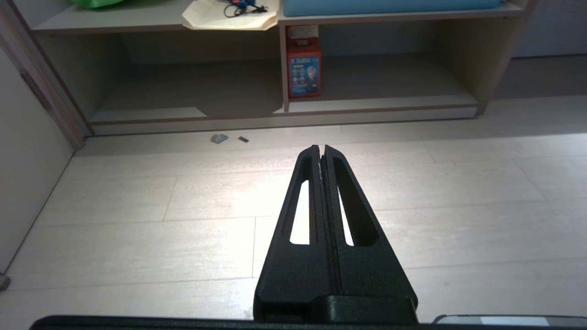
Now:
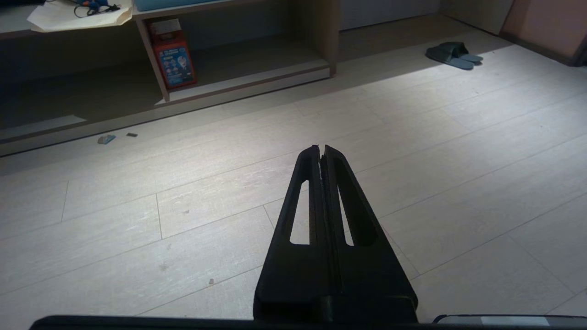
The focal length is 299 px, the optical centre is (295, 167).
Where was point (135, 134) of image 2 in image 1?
[247, 140]
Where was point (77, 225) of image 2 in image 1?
[176, 230]
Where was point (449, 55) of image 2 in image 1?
out of view
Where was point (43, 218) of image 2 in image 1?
[148, 212]
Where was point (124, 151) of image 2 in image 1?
[233, 157]
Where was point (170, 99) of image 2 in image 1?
[289, 109]
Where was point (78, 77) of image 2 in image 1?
[208, 67]
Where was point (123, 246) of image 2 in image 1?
[212, 271]
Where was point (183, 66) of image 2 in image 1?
[311, 76]
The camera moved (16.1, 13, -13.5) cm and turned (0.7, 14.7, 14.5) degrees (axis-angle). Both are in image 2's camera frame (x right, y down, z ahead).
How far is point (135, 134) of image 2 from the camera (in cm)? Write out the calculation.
Same point in image 1: (247, 140)
Lens distortion: small
Without the rotation = (247, 140) rotated by (-0.7, -14.7, -14.5) degrees = (159, 166)
Disparity in y = 166 - 134 = 32 px
Pixels from centre = 166 - 167 = -1 px
Depth = (focal length * move down - pixels from centre * move ahead) / disparity = (299 * 13 - (-1) * (-13.5)) / 32 = (3887 - 13.5) / 32 = 3873.5 / 32 = 121.0 cm
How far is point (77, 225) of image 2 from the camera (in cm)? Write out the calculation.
Same point in image 1: (176, 230)
Lens distortion: small
Without the rotation = (176, 230) rotated by (-0.7, -14.7, -14.5) degrees = (100, 286)
Disparity in y = 286 - 225 = 61 px
Pixels from centre = 286 - 167 = 119 px
Depth = (focal length * move down - pixels from centre * move ahead) / disparity = (299 * 13 - 119 * (-13.5)) / 61 = (3887 - (-1606.5)) / 61 = 5493.5 / 61 = 90.1 cm
